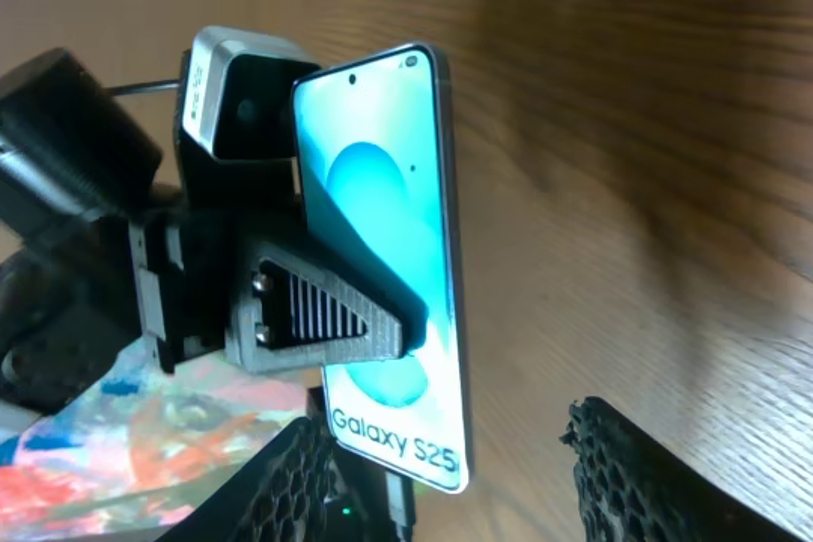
pre-approach TCP alignment for the phone located at (371,104)	Left 2.0 cm, up 5.4 cm.
forward fingertip travel left to the phone located at (371,104)	8.9 cm.
